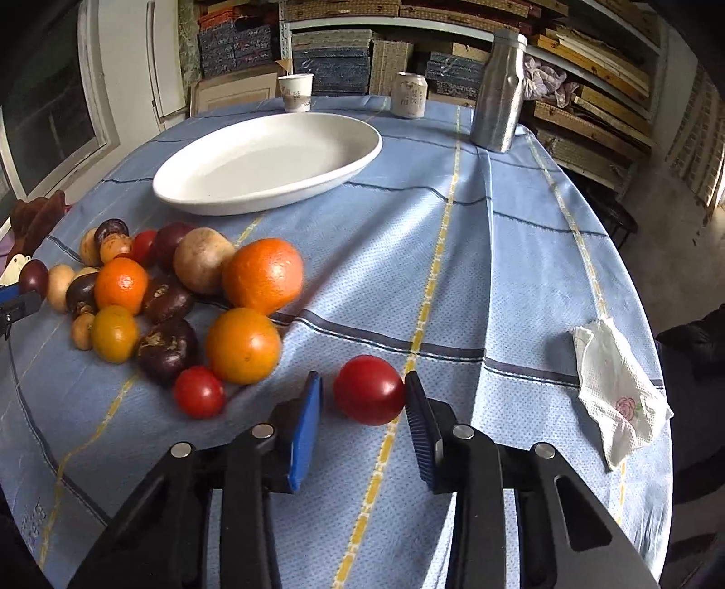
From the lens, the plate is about 19.6 centimetres away.
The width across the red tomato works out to 3.1 centimetres.
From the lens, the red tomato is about 10.7 centimetres away.
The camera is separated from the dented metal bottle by 27.6 centimetres.
